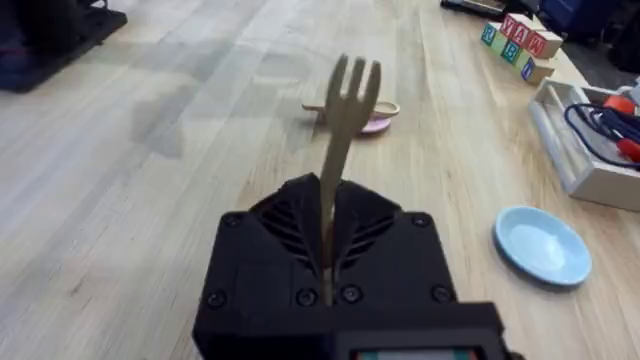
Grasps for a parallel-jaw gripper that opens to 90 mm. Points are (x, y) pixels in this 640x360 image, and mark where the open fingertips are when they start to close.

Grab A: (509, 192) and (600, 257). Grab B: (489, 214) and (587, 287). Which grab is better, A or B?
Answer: B

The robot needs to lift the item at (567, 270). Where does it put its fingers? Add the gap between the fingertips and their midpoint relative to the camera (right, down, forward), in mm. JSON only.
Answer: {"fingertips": [[490, 213], [587, 286]], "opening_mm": 90, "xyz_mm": [180, 63, 312]}

